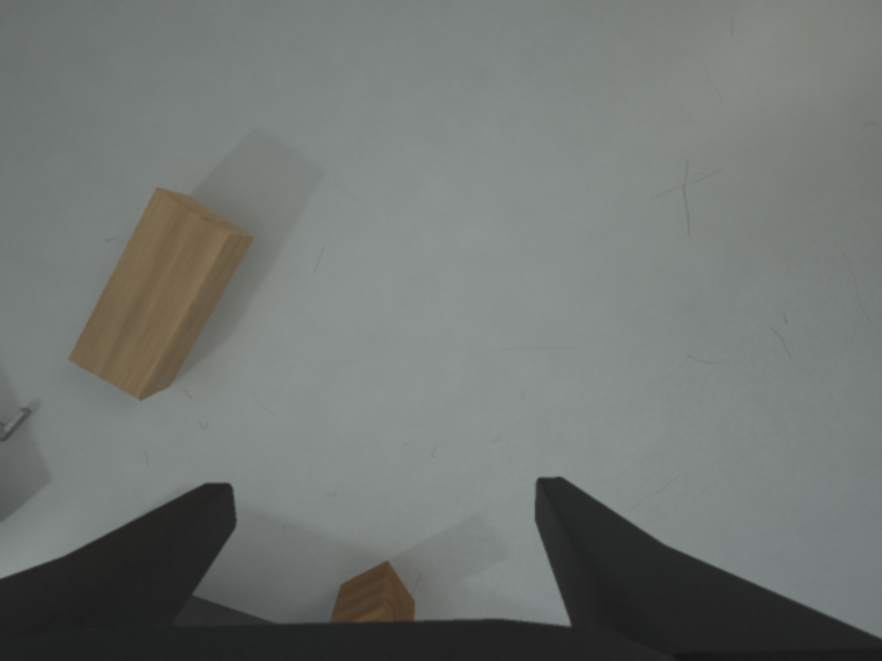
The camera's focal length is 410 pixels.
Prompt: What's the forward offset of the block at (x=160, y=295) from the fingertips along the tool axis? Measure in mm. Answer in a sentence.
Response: Moving straight along its axis, the tool tip reaches the level of the block at (x=160, y=295) after 67 millimeters.

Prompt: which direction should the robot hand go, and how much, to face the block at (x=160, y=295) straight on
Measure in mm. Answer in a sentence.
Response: Pointing the fingers straight at the block at (x=160, y=295) calls for a shift of 84 millimeters left and 35 millimeters up.

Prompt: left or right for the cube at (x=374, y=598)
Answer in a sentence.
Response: Relative to the end effector, the cube at (x=374, y=598) falls on the left.

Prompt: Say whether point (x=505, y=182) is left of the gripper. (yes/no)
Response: No.

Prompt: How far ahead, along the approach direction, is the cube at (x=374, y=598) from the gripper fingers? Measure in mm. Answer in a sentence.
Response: To be level with the cube at (x=374, y=598), the gripper must still advance 64 millimeters.

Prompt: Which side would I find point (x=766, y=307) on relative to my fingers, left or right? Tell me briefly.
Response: To grasp point (x=766, y=307), the jaws have to slide right.

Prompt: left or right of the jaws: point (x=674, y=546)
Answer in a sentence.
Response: Compared with the jaws, point (x=674, y=546) is off to the right.

